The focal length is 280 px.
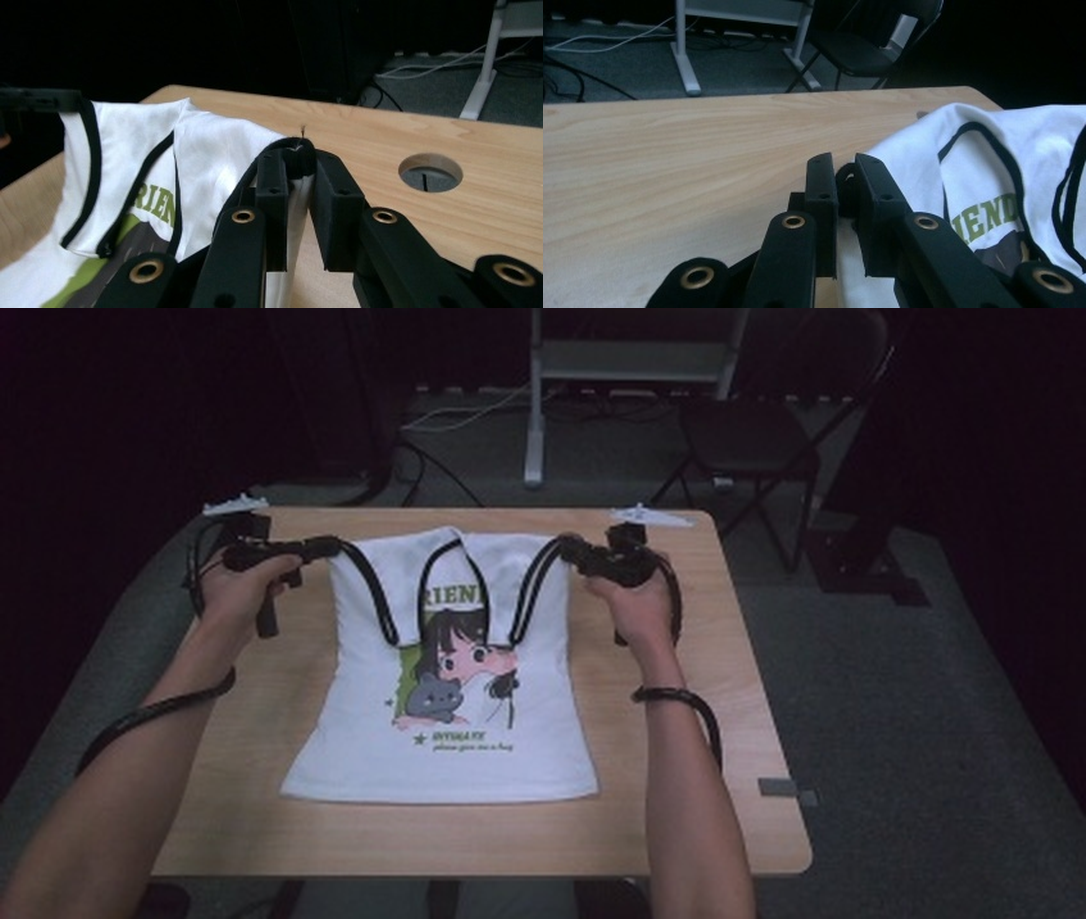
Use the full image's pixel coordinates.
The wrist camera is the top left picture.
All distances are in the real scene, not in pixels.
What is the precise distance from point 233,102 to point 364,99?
1392 millimetres

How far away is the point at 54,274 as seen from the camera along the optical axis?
0.269m

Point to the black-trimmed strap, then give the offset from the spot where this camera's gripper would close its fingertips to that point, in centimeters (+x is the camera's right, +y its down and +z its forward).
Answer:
[295, 153], offset (0.0, -0.9, -1.2)

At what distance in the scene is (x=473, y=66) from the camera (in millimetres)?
1622

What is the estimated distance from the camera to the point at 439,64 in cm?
173.7

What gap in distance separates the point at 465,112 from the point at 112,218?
150.5cm

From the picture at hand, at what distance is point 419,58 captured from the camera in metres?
1.877

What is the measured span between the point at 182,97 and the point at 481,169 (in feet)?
1.610

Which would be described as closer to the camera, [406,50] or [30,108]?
[30,108]

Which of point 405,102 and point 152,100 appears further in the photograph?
point 405,102

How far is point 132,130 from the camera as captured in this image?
28.3cm

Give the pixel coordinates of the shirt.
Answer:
(211, 154)

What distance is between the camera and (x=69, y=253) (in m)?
0.285

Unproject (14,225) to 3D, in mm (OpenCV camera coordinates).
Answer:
(-333, 92, 360)

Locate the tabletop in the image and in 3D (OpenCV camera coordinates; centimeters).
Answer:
(499, 212), at (16.6, 4.2, 20.0)

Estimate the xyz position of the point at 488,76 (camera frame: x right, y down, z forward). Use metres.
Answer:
(1.111, -0.398, 1.402)

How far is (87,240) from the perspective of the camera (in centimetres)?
27.9

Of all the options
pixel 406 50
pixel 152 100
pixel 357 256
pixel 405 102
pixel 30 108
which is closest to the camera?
pixel 357 256

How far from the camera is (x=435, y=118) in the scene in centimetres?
29.5
